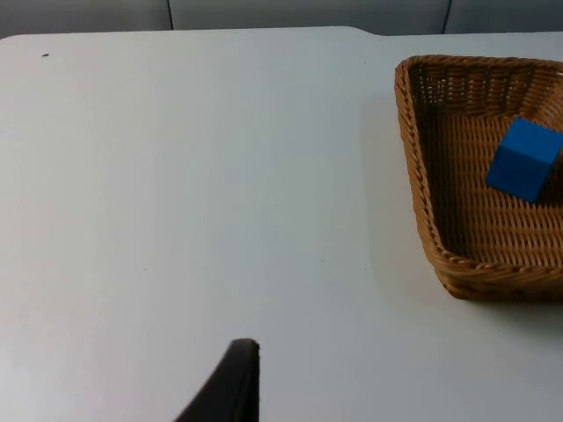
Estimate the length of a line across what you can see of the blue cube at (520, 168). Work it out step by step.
Physical size ≈ 6.9 cm
Endpoints: (509, 193), (540, 125)
Size in the image = √((540 - 509)² + (193 - 125)²) = 75 px
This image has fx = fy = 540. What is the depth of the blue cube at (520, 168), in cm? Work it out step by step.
Distance = focal length · physical size / size in the image = 540 · 6.9 / 75 = 49.7 cm
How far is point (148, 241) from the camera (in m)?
0.50
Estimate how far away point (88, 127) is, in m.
0.61
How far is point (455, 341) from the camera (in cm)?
43.9
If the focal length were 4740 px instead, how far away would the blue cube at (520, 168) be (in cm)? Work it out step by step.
Distance = focal length · physical size / size in the image = 4740 · 6.9 / 75 = 436.1 cm
